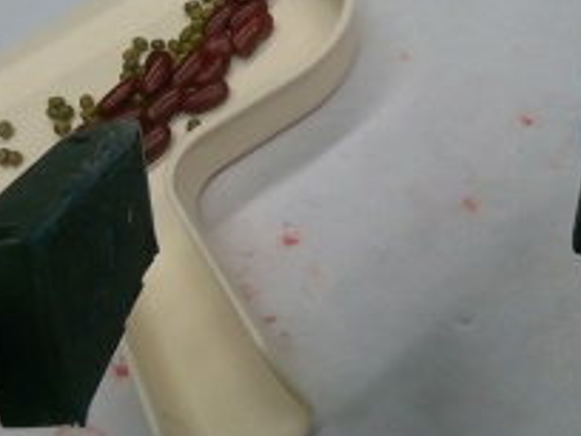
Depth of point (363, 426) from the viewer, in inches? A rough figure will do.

5 in

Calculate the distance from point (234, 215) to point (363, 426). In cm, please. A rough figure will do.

6 cm

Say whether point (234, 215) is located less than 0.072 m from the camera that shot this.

No

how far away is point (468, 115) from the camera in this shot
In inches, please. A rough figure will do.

6 in

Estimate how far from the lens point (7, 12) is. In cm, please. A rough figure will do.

24 cm

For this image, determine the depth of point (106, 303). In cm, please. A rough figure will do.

9 cm

